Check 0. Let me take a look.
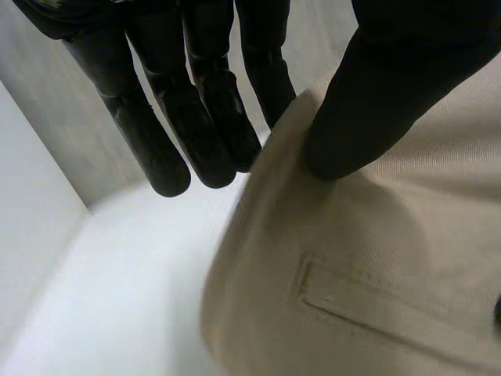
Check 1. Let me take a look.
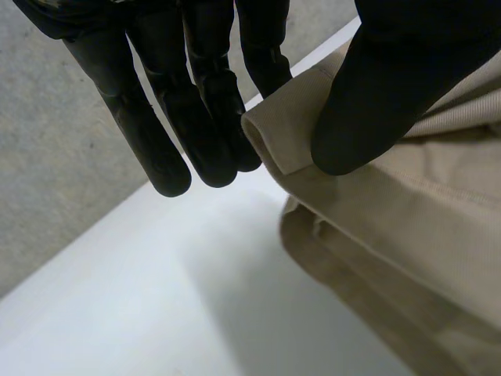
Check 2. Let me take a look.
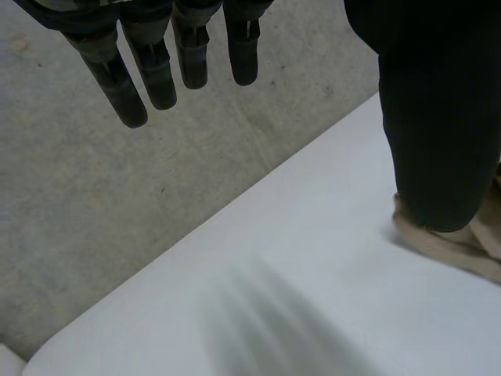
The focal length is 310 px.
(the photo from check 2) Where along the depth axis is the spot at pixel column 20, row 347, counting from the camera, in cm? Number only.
52.6
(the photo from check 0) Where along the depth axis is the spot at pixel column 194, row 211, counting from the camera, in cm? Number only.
43.2
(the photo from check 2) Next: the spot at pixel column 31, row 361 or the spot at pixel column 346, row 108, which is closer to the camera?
spot at pixel column 31, row 361
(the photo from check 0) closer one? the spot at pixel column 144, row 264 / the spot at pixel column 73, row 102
spot at pixel column 144, row 264
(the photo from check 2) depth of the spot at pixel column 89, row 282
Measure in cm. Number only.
55.6
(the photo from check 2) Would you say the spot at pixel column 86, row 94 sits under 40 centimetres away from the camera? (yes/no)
No
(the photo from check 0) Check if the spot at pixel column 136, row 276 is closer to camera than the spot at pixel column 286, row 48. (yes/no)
Yes
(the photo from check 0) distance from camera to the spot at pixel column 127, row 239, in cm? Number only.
42.6
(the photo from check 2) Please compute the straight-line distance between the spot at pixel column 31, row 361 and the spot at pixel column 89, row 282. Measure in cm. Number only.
14.5
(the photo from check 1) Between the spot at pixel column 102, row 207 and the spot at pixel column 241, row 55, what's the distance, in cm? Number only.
36.0
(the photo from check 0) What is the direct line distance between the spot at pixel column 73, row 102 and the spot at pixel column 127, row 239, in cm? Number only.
29.8
